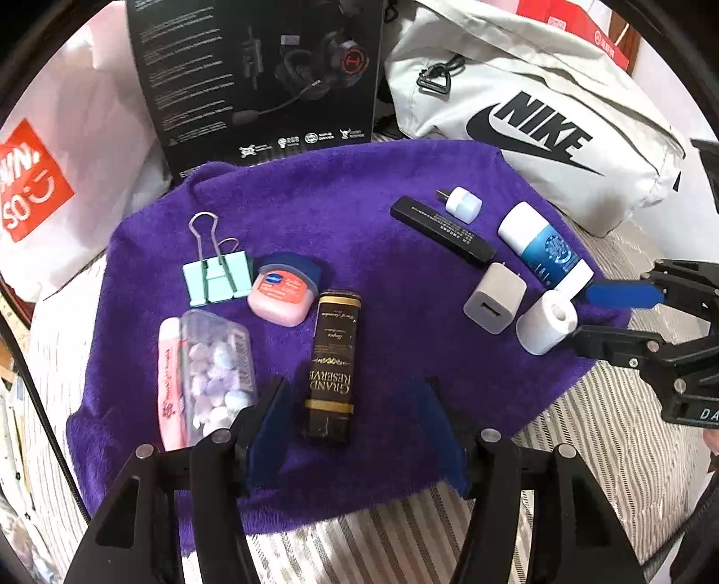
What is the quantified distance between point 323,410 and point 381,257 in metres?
0.102

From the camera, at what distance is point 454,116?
204 mm

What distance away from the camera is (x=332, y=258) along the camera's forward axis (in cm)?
17.3

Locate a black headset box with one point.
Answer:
[265, 77]

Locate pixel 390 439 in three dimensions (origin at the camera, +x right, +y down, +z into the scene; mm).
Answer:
(17, 62, 122)

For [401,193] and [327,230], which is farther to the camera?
[401,193]

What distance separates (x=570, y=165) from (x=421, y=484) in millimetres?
287

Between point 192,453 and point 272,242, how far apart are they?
0.145m

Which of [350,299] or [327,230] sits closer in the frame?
[350,299]

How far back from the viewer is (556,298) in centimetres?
13.1

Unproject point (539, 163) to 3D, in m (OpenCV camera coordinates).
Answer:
(0.176, -0.142, 0.192)

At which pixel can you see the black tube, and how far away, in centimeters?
(334, 362), 13.0 centimeters

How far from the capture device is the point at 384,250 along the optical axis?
0.178 meters

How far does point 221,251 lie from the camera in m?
0.172

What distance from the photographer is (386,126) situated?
27.5cm

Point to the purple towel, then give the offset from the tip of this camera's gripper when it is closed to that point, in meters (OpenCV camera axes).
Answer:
(342, 198), offset (-0.010, -0.122, 0.069)

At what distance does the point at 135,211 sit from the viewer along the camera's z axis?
0.183 metres

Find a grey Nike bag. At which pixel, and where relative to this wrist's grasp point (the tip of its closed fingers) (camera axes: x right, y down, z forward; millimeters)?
(539, 112), offset (167, -215, 27)

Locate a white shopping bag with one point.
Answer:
(54, 171)

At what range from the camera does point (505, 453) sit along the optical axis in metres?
0.061

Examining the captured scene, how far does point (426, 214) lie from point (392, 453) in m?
0.153

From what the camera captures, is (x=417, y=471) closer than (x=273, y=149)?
Yes
